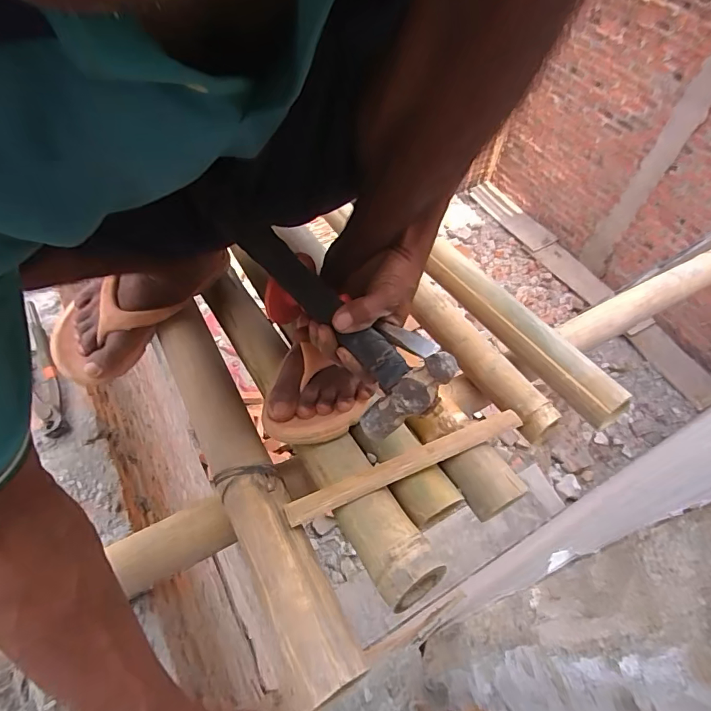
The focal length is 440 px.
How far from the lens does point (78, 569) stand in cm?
32.2

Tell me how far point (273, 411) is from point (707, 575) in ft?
1.214

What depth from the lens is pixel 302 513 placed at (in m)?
0.412

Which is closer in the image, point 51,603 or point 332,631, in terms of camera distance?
point 51,603

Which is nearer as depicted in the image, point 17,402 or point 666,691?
point 666,691

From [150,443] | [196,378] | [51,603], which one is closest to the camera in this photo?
[51,603]

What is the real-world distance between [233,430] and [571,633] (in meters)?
0.358

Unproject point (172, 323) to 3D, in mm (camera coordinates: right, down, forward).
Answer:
(-230, -40, 557)

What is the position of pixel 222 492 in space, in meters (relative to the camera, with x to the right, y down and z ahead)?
(-0.133, 0.137, 0.444)

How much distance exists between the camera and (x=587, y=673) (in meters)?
0.205

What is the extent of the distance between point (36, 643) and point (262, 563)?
163 mm

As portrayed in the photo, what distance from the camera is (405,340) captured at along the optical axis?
0.415m

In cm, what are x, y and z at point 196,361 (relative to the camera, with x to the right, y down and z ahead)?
(-18.8, 0.8, 52.3)

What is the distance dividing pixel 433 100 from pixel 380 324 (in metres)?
0.199

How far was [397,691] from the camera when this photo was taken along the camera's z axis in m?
0.485

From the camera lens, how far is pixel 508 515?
8.167 feet

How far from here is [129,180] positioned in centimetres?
27.9

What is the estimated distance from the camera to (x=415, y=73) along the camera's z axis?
257 mm

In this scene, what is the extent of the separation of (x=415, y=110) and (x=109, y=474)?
20.59 inches

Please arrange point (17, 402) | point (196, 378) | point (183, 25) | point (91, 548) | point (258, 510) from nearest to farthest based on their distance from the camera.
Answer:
1. point (183, 25)
2. point (17, 402)
3. point (91, 548)
4. point (258, 510)
5. point (196, 378)

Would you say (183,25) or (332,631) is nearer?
(183,25)

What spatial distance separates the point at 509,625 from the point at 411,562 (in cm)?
9.1

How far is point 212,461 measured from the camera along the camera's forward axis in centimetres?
46.5
